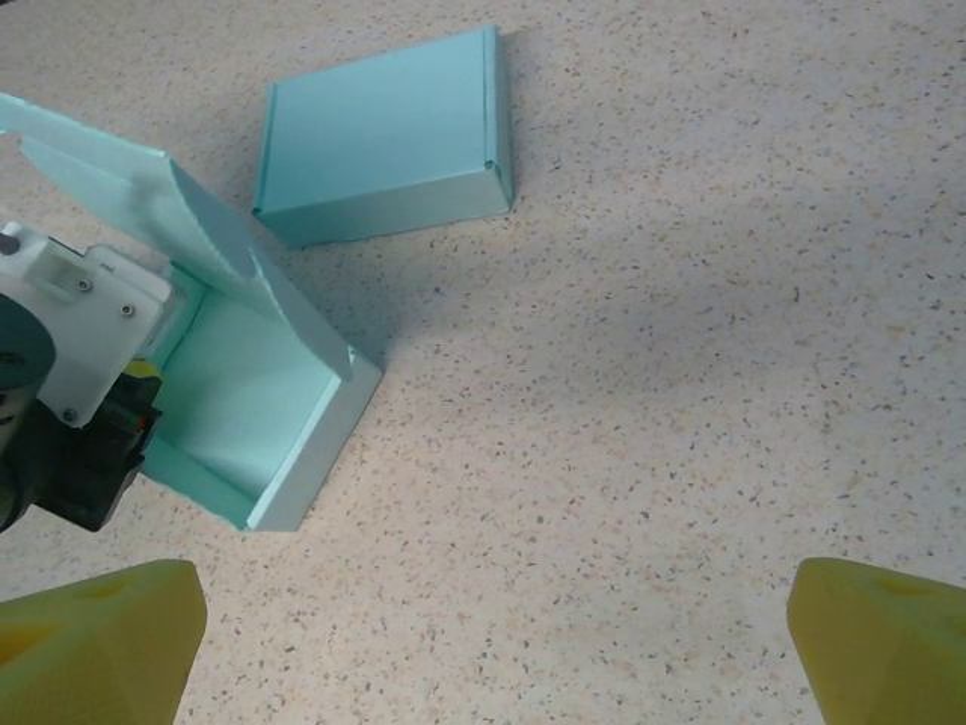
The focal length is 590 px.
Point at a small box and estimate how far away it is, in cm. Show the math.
Location: (390, 142)
Edges: (365, 60), (396, 231)
Apparent span = sqrt((396 - 365)**2 + (231 - 60)**2) = 174 px
Real span ~ 10.9 cm
Depth = focal length * real span / apparent span = 590 * 10.9 / 174 = 37.0 cm
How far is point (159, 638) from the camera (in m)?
0.082
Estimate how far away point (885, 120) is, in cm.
30.6
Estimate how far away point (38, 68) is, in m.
0.539
